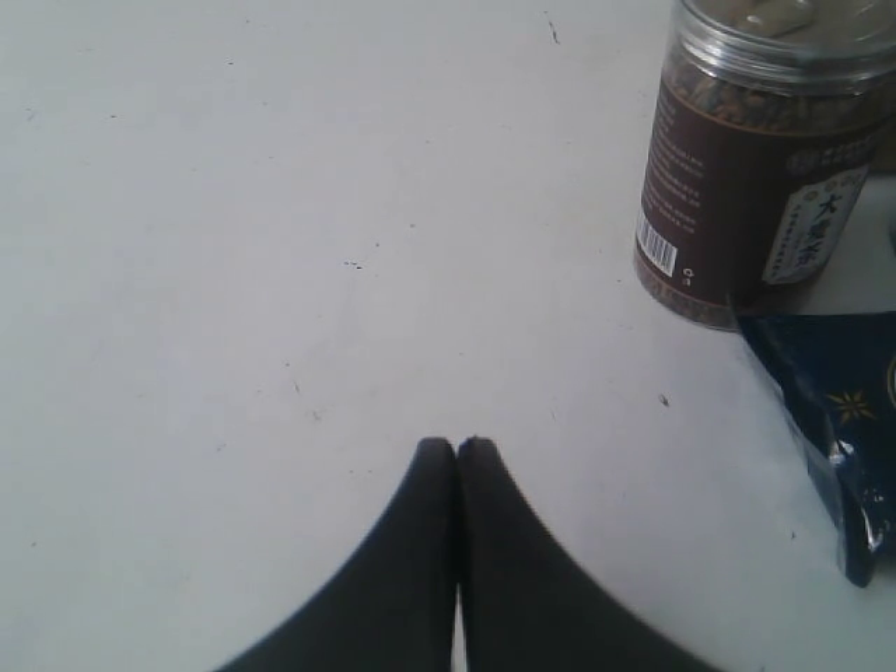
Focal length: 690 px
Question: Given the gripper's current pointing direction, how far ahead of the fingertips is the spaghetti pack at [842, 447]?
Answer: roughly 8.1 cm

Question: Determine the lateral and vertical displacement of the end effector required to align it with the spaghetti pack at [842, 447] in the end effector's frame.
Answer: 11.8 cm right; 4.2 cm down

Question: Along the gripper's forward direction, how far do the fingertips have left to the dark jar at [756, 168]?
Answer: roughly 11.7 cm

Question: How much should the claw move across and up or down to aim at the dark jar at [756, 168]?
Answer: 9.5 cm right; 3.6 cm up

